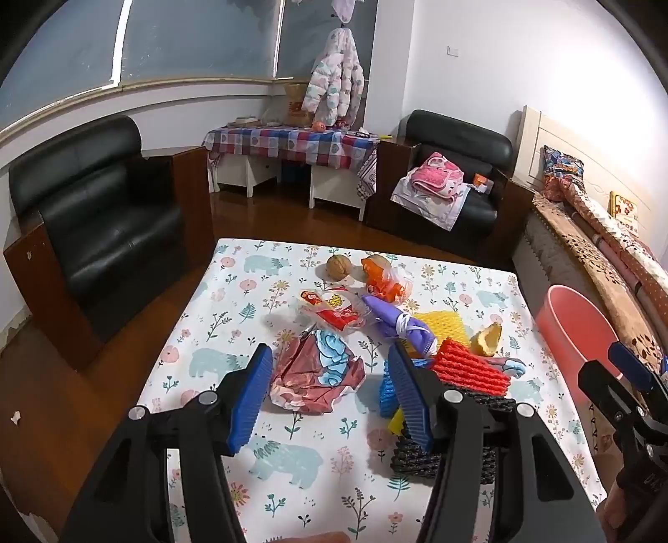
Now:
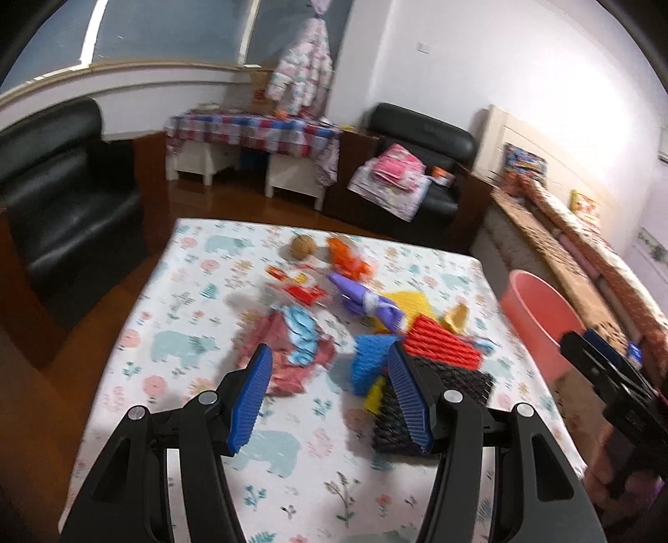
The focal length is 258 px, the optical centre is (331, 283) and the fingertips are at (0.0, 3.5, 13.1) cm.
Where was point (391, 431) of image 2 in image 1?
[410, 453]
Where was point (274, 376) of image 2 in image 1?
[304, 396]
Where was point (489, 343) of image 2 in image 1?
[519, 364]
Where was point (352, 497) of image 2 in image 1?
[366, 512]
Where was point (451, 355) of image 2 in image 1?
[477, 379]
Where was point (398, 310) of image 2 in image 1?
[428, 333]
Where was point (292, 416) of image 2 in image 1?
[317, 434]
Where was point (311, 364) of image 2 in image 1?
[339, 384]
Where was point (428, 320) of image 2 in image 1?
[455, 344]
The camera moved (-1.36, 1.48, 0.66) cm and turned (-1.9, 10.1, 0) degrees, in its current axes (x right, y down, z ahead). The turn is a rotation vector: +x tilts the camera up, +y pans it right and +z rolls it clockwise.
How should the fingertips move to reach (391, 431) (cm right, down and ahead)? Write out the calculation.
In image 1: (410, 453)
Lens distortion: too large to triangulate
Estimated depth ≈ 16.8 cm
Right of the camera ≈ 4.5 cm
Down from the camera ≈ 11.2 cm
Offset = (right, down, depth) − fingertips = (4.5, 11.2, 16.8) − (0.0, 3.5, 13.1) = (4.5, 7.7, 3.7) cm
Between the fingers? no
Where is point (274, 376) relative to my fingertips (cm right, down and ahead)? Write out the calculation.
In image 1: (304, 396)
Lens distortion: too large to triangulate
Estimated depth ≈ 18.4 cm
Right of the camera ≈ -4.3 cm
Down from the camera ≈ 7.1 cm
Offset = (right, down, depth) − fingertips = (-4.3, 7.1, 18.4) − (0.0, 3.5, 13.1) = (-4.3, 3.6, 5.3) cm
Between the fingers? no
